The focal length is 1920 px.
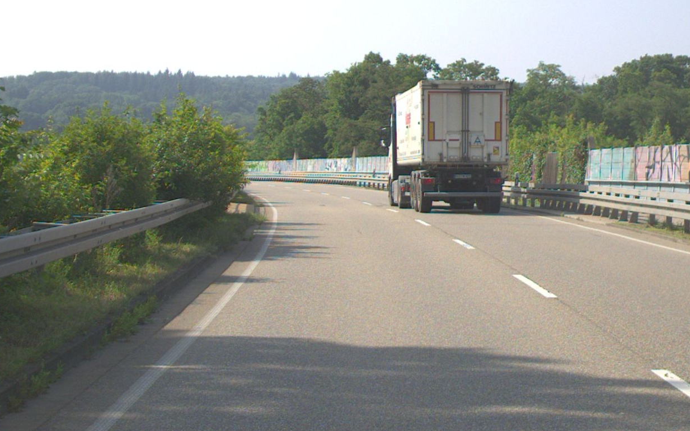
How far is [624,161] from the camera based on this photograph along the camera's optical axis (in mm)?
66384

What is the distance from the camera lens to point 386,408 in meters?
12.1

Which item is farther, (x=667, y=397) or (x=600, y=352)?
(x=600, y=352)

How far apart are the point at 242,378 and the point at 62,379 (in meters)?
1.51

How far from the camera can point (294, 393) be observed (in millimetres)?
12821

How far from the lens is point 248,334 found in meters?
17.2

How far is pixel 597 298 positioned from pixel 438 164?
3320 centimetres

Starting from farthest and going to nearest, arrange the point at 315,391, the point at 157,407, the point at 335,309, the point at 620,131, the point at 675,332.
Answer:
1. the point at 620,131
2. the point at 335,309
3. the point at 675,332
4. the point at 315,391
5. the point at 157,407

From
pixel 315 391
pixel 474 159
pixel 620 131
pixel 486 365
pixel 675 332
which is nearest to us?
pixel 315 391

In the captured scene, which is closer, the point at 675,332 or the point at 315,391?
the point at 315,391

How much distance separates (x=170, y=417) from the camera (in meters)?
11.7

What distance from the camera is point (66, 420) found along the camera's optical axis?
11601mm

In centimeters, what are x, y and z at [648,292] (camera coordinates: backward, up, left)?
(-2301, -92, -365)

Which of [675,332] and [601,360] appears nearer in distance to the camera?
[601,360]

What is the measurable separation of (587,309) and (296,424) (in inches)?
361

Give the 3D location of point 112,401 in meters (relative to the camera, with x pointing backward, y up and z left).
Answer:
(-12.46, -1.19, 1.50)

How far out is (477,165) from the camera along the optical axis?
62.4m

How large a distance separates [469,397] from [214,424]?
208 cm

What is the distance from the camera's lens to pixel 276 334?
17.3 m

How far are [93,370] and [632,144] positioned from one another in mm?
59225

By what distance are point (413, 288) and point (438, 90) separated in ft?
102

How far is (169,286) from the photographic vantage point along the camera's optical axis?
68.8 feet

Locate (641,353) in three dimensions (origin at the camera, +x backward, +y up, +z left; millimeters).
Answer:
(-15636, -1121, -2423)
